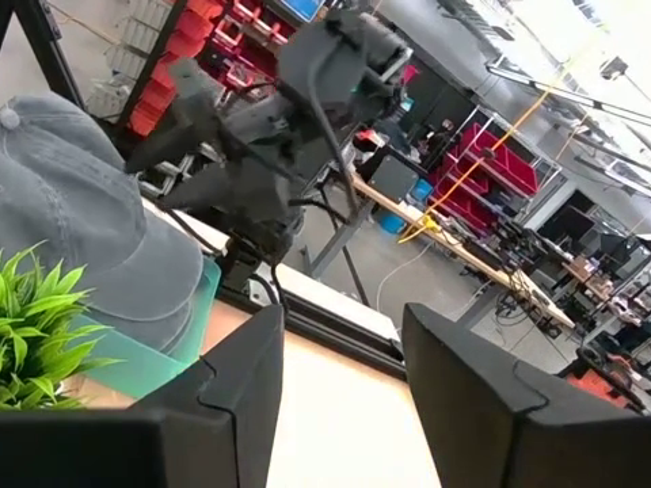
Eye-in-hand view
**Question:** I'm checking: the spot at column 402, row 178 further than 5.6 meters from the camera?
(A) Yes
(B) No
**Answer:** (B) No

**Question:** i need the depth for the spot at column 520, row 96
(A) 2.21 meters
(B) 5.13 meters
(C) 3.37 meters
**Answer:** (B) 5.13 meters

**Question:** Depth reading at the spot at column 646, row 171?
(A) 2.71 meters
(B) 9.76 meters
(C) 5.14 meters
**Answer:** (C) 5.14 meters

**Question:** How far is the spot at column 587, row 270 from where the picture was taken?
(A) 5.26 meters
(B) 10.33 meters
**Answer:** (A) 5.26 meters

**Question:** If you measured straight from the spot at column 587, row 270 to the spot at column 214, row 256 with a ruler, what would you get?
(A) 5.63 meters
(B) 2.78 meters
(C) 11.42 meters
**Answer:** (A) 5.63 meters

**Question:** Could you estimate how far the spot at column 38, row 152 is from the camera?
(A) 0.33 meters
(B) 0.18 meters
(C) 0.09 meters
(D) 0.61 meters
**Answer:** (A) 0.33 meters

